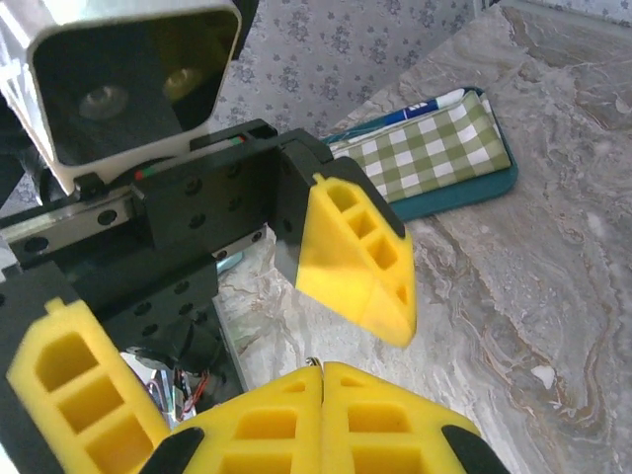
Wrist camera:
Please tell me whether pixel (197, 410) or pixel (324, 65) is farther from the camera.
Pixel (324, 65).
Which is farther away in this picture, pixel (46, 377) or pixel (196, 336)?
Pixel (196, 336).
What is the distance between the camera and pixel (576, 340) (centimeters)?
37.4 cm.
